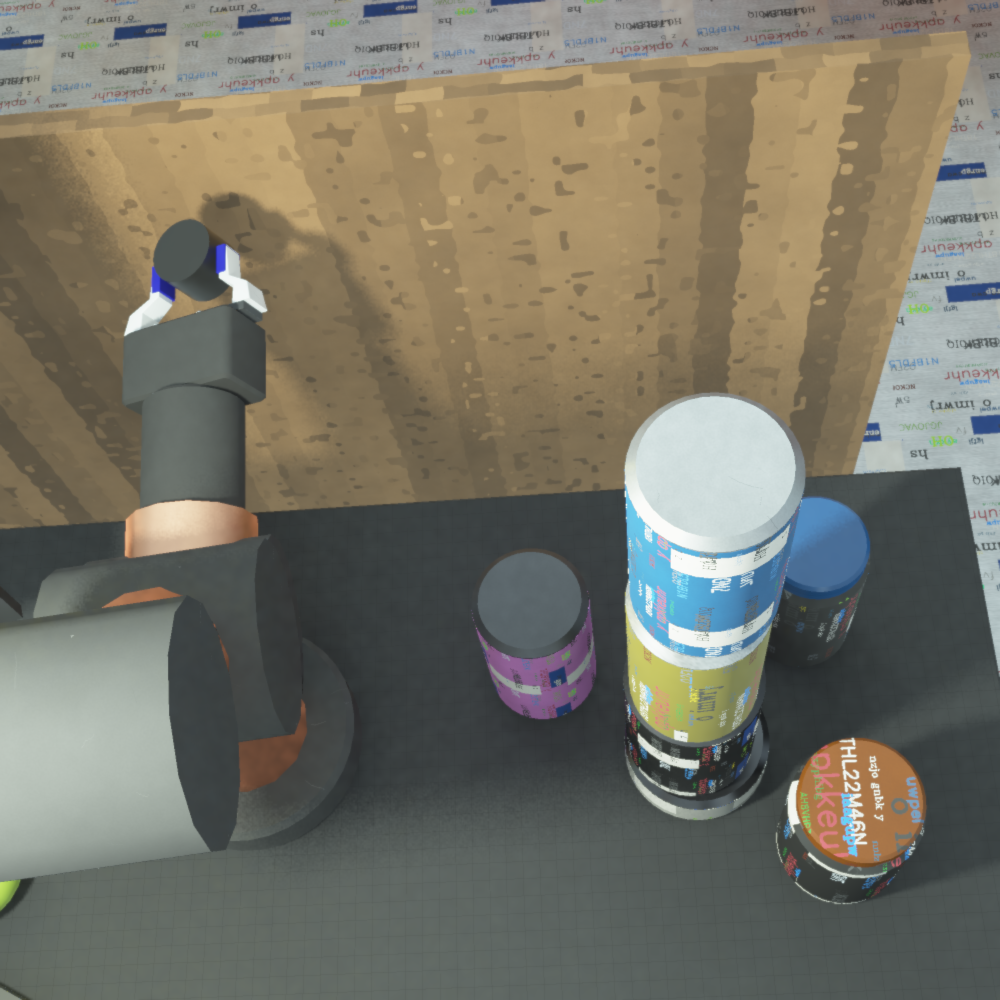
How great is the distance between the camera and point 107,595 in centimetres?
70.9

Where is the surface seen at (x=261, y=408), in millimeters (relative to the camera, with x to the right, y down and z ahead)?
(-211, -81, 1263)

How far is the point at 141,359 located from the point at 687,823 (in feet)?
1.45

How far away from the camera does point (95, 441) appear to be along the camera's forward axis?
4.298 feet

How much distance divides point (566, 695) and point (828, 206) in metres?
0.42

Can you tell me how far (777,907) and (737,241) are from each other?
19.11 inches

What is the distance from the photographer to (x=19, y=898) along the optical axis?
2.864 ft

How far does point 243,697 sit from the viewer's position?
2.293 ft

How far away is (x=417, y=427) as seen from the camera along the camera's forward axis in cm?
130.1

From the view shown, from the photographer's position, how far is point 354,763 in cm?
87.6

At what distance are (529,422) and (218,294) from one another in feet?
1.40

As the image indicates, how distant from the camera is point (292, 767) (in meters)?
0.86

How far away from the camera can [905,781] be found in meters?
0.74

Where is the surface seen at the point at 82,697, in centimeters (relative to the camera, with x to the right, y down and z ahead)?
(-15.4, 7.3, 52.8)

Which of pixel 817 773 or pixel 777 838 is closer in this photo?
pixel 817 773

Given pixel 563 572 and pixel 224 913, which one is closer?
pixel 563 572

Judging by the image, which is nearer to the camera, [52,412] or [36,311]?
[36,311]
